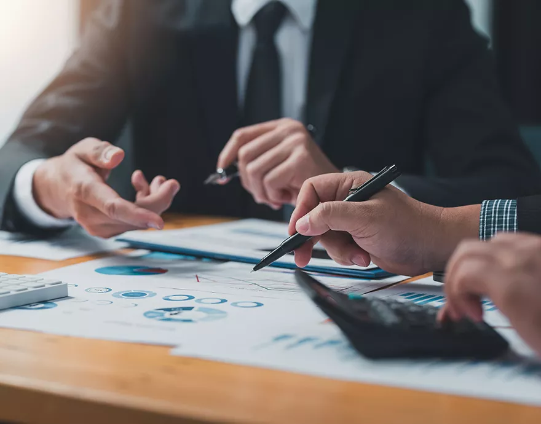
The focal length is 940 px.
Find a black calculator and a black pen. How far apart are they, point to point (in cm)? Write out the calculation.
Black calculator: at (402, 327), depth ≈ 61.2 cm
Black pen: at (352, 196), depth ≈ 80.0 cm
Gap in the image plane ≈ 8.9 cm
Depth gap = 80.0 - 61.2 = 18.8 cm
Distance = √(gap in the image plane² + depth gap²) = √(8.9² + 18.8²) = 20.8 cm
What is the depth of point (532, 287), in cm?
58.6
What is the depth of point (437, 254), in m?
0.821
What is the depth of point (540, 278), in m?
0.585
